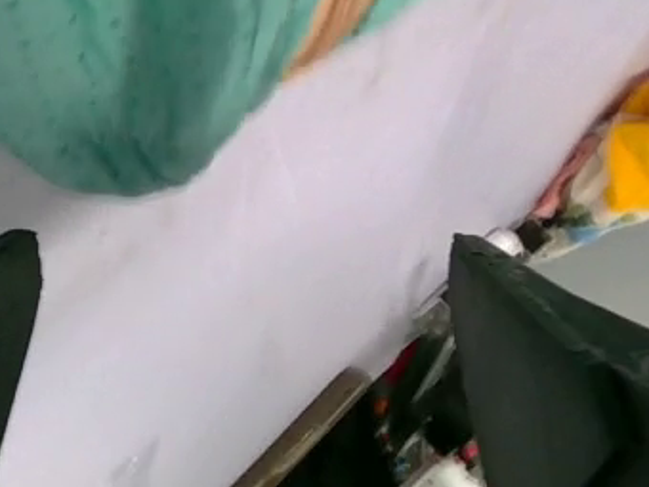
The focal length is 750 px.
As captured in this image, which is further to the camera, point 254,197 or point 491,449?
point 254,197

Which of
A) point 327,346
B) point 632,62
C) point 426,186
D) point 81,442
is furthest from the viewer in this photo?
point 632,62

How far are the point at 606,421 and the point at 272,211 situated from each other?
23.2 centimetres

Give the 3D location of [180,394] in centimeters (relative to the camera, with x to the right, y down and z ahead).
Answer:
(-7.5, 7.7, 39.1)

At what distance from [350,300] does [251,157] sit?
0.26m

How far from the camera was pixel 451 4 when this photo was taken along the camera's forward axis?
0.951 feet

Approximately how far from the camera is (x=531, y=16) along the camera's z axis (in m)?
0.37

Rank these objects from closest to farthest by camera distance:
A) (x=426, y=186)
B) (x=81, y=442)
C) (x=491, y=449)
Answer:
(x=491, y=449) < (x=81, y=442) < (x=426, y=186)

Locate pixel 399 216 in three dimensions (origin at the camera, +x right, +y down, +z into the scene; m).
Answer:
(0.044, -0.017, 0.451)

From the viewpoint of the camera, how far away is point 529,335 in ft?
0.35

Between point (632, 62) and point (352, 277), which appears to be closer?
point (352, 277)

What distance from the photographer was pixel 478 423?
0.13 meters

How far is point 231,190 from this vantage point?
0.888 ft

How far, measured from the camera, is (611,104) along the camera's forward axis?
2.224 ft

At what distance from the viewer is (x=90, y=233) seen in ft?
0.74

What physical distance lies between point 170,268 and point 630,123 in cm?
51.6

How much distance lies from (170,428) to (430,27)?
258 millimetres

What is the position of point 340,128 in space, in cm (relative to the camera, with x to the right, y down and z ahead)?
(0.6, -4.6, 30.0)

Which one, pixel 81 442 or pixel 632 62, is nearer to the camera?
pixel 81 442

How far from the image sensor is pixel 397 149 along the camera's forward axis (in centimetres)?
36.5

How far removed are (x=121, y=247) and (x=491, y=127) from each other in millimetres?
281

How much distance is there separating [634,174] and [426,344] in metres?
0.25

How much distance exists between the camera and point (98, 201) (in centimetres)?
21.5
